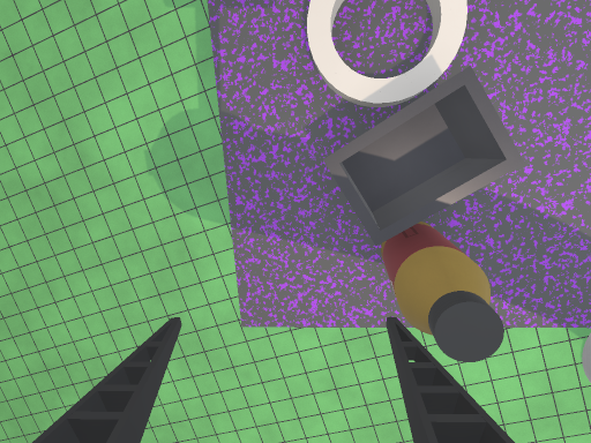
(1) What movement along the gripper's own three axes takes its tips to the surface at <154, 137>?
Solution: You'd move 12.7 cm to the left, 1.3 cm up and 21.0 cm forward.
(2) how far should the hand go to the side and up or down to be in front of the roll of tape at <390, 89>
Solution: 7.0 cm to the right and 6.0 cm up, then it's aligned.
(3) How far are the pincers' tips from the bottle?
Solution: Estimated at 8.9 cm.
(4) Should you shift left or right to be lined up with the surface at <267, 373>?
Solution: It's left for the surface at <267, 373>.
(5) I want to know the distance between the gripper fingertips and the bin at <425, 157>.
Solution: About 20.3 cm.
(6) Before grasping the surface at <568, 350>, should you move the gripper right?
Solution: Yes.
